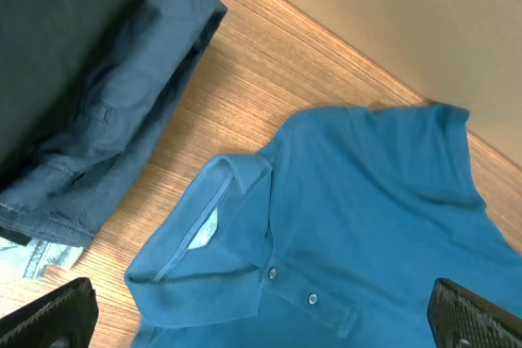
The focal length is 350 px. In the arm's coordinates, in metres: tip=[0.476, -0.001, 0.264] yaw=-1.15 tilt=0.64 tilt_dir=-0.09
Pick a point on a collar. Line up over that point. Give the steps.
Collar: at (212, 236)
Where the gripper would land: (172, 228)
Error right in the image ≈ 0.041 m
Error up in the image ≈ -0.009 m
Image right, in the arm's axes = (cos(yaw), sin(yaw)) = (cos(-1.15), sin(-1.15)) = (0.408, -0.913)
Image up, in the arm's axes = (-sin(yaw), cos(yaw)) = (0.913, 0.408)
Move = error right * image right + error up * image up = 0.041 * (0.408, -0.913) + (-0.009) * (0.913, 0.408) = (0.009, -0.041) m
New position = tip + move = (0.476, -0.001) + (0.009, -0.041) = (0.485, -0.042) m
Length of the move = sqrt(0.009^2 + (-0.041)^2) = 0.042 m
Lined up already (within 0.02 m)? 0.042 >= 0.02, so no
